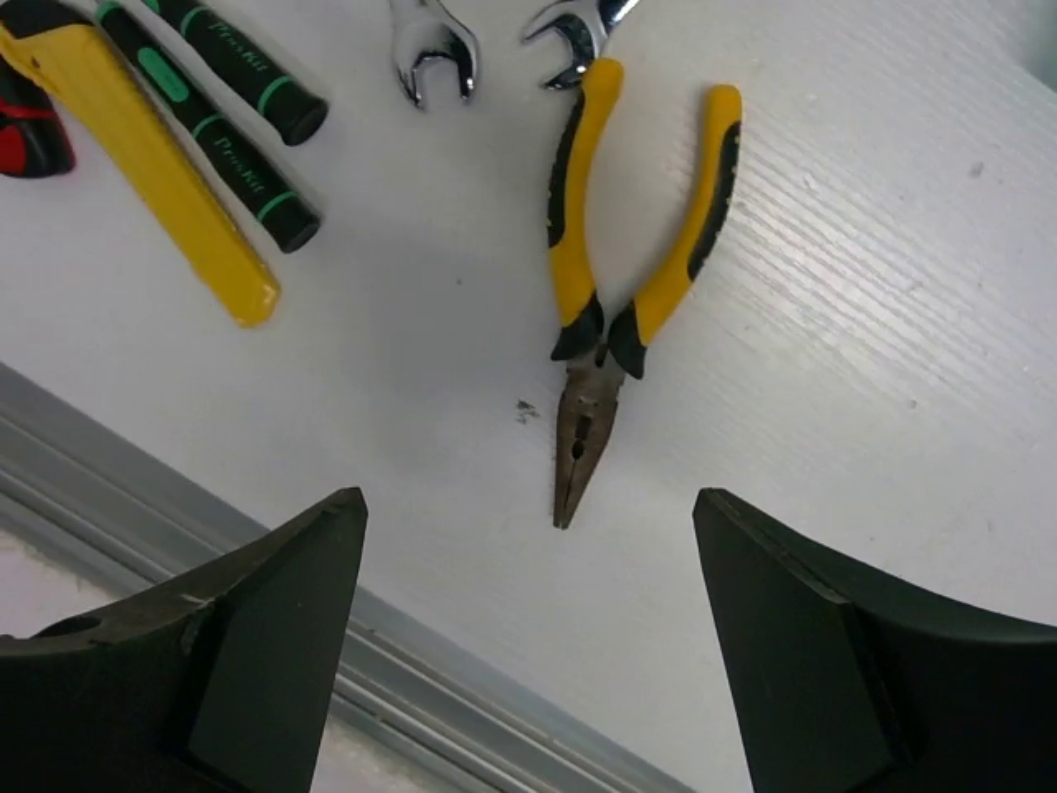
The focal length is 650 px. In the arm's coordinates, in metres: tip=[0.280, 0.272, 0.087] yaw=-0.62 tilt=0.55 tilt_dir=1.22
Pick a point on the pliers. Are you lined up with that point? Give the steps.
Pliers: pixel (597, 359)
Where the gripper would land: (568, 389)
Gap right in the picture ~ 0.010 m
Gap up in the picture ~ 0.011 m
Picture right, in the arm's axes = (cos(yaw), sin(yaw)) = (cos(-0.62), sin(-0.62)) = (0.814, -0.581)
Picture up, in the arm's axes = (-sin(yaw), cos(yaw)) = (0.581, 0.814)
Move = gap right * picture right + gap up * picture up = 0.010 * (0.814, -0.581) + 0.011 * (0.581, 0.814) = (0.015, 0.003) m
Goal = tip + move = (0.280, 0.272) + (0.015, 0.003) = (0.295, 0.275) m
Distance to move = sqrt(0.015**2 + 0.003**2) = 0.015 m
Lined up (within 0.02 m)? 0.015 < 0.02, so yes
